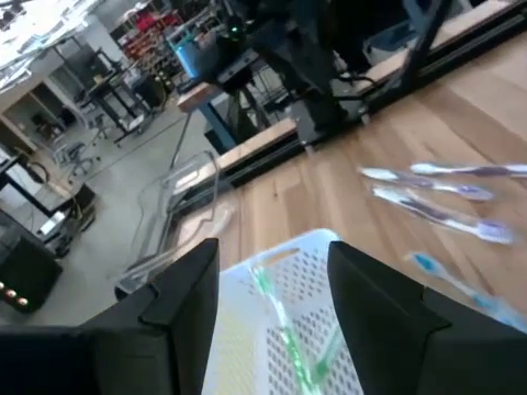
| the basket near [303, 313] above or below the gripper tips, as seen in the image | below |
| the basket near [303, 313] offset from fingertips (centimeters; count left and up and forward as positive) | (-5, -20, 23) |
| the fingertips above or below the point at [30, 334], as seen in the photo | above |
